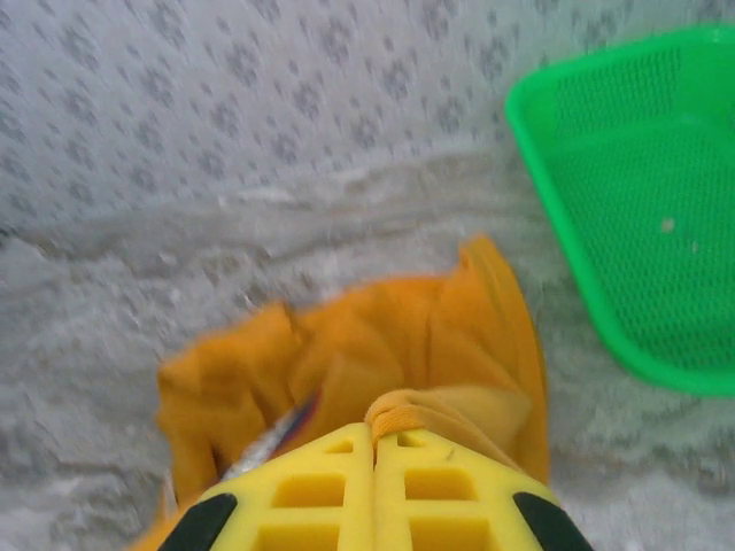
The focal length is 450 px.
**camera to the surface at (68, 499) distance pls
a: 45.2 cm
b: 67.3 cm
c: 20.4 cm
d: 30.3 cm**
a

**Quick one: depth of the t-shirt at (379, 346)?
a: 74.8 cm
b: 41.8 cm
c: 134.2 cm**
b

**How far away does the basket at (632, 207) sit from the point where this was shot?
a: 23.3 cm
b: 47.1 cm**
b

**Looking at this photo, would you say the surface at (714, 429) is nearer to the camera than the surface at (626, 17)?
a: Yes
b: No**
a

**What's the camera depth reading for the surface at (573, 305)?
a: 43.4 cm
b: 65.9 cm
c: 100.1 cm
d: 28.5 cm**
a

